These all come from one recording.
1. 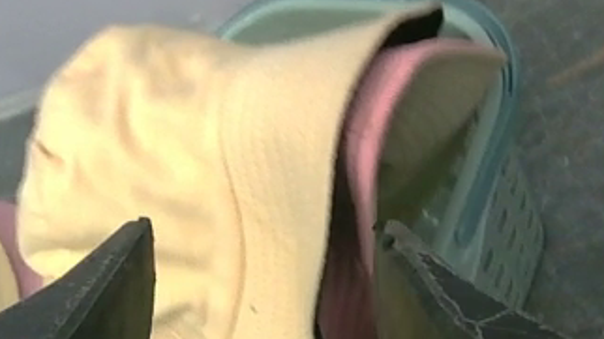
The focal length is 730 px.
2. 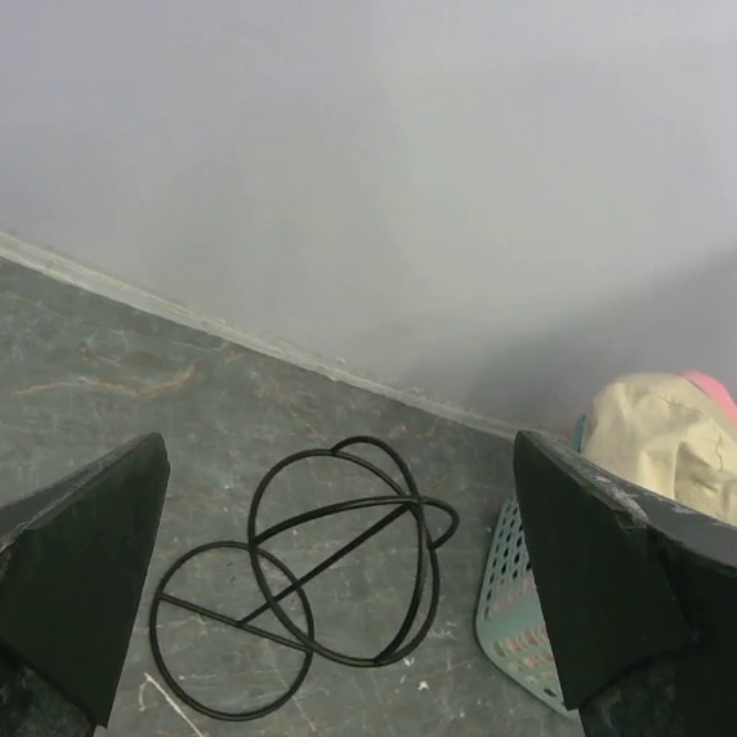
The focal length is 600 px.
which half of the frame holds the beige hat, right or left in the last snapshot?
right
